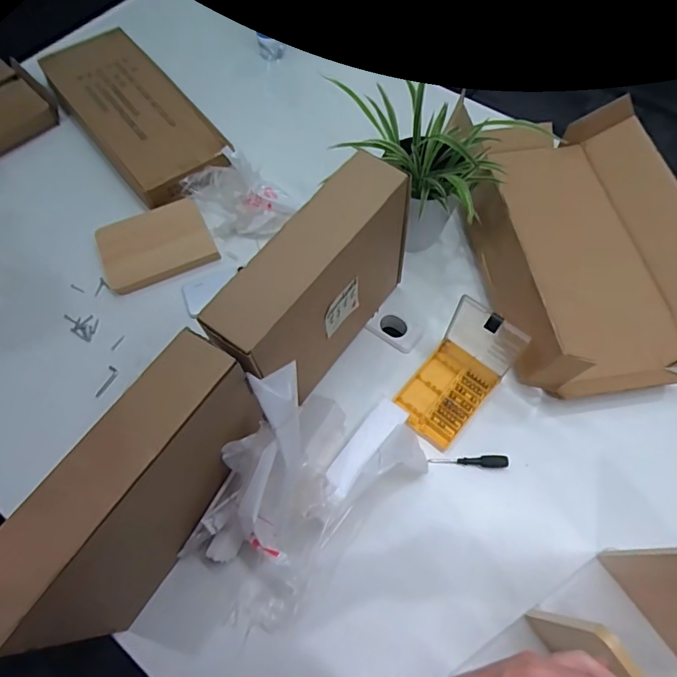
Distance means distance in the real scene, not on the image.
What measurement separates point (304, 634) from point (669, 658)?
46.2cm

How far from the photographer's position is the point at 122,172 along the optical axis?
2.898 ft

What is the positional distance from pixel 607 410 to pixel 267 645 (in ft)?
2.00

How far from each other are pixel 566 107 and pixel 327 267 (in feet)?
6.14

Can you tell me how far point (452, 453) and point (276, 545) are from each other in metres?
0.29

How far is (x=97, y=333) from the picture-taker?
0.82m

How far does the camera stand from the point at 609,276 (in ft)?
2.73

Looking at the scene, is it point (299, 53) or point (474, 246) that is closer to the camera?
point (474, 246)

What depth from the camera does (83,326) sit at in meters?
0.81

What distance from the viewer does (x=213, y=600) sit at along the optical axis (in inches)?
25.38

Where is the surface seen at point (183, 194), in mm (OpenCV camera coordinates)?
(-296, -274, 892)

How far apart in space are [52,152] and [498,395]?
1.00m

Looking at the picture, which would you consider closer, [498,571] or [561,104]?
[498,571]

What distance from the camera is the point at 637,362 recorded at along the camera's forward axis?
0.77 metres

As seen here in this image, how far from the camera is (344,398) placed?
0.78 meters

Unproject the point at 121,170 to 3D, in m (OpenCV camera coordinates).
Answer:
(-0.408, -0.316, 0.880)

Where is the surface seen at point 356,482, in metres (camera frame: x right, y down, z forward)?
(0.025, 0.199, 0.646)

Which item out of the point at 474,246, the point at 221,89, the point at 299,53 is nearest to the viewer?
the point at 474,246

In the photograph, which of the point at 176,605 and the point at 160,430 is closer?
the point at 160,430

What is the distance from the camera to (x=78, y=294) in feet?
2.72

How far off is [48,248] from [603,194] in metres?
1.16

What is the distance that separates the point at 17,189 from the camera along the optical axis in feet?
2.98

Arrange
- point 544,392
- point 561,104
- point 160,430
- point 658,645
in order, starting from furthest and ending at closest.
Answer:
point 561,104, point 544,392, point 658,645, point 160,430
